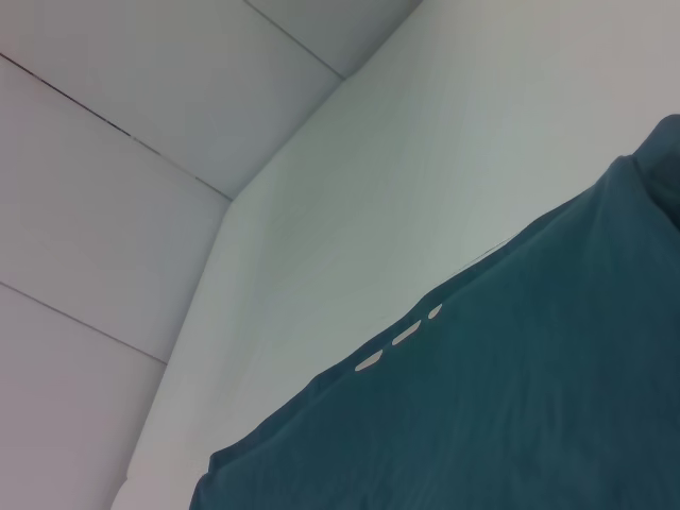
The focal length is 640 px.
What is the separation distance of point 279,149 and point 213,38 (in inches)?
9.12

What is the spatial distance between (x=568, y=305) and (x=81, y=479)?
2.620ft

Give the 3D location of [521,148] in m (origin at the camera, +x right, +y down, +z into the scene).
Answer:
(0.132, -0.082, 0.491)

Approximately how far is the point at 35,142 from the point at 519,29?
2.819ft

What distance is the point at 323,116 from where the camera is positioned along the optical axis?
105.3 cm

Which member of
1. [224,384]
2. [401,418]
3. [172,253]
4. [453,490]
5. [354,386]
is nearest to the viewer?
[453,490]

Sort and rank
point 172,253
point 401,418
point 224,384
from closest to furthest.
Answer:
point 401,418 < point 224,384 < point 172,253

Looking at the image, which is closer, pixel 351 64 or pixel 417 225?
pixel 417 225

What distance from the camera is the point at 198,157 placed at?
1.227m

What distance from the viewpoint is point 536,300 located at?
38.1 cm

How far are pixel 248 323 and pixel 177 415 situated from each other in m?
0.163

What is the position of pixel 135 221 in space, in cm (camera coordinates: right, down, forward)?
(-37.8, -6.3, 115.9)

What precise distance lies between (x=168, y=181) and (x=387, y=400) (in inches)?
35.22

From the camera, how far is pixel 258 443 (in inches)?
23.28

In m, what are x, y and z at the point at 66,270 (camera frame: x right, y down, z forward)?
(-0.453, 0.022, 1.051)

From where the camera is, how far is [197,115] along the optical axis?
1156mm

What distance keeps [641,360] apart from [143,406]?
869 millimetres

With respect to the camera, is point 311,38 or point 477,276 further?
point 311,38

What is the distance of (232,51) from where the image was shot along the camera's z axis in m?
1.053

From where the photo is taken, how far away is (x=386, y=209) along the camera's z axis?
0.641 metres

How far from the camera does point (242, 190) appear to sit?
1.267 meters

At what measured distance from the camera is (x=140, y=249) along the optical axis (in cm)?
114.3

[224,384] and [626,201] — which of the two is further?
[224,384]
